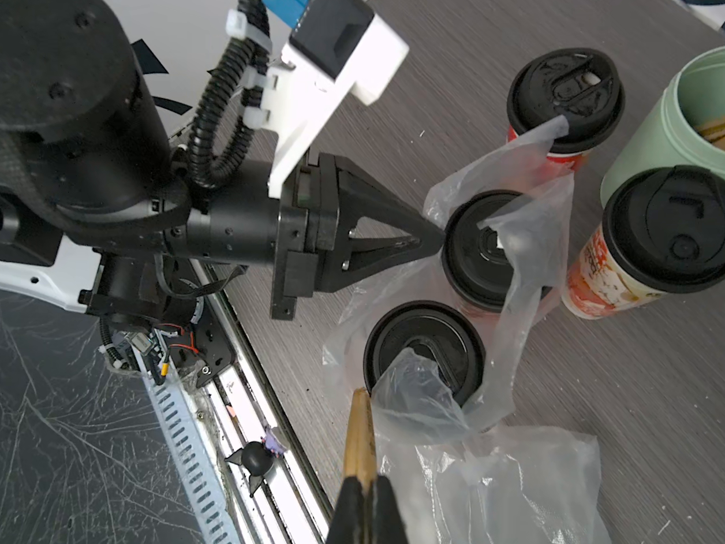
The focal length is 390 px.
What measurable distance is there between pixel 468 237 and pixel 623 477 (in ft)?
0.96

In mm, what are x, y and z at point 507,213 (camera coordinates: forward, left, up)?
(275, -104, 38)

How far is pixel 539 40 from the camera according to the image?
53.4cm

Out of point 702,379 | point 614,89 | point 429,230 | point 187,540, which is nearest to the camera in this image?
point 429,230

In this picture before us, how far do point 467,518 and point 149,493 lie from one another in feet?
1.19

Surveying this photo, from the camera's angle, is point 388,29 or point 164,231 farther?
point 164,231

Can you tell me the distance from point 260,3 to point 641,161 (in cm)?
37.1

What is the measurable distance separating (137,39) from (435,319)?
0.56 m

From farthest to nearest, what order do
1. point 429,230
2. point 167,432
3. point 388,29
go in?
point 167,432
point 429,230
point 388,29

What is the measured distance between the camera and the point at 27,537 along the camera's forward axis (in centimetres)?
47.1

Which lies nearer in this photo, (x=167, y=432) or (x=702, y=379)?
(x=702, y=379)

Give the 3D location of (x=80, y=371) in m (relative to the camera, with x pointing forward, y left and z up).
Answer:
(0.520, 0.373, -0.122)

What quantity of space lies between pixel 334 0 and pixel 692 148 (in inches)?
12.41

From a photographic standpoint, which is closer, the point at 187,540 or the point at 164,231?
the point at 164,231

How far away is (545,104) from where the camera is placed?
0.31 metres

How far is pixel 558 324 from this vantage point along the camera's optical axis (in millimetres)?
428

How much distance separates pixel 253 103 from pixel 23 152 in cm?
8.9

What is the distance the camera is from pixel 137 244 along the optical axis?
196 mm

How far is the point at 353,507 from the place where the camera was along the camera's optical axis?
80 millimetres

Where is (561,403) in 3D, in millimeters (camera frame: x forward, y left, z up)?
(405, -210, -130)

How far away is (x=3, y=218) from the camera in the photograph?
0.20 meters

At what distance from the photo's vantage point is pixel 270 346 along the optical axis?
19.12 inches

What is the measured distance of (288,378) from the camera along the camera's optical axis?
0.47 meters
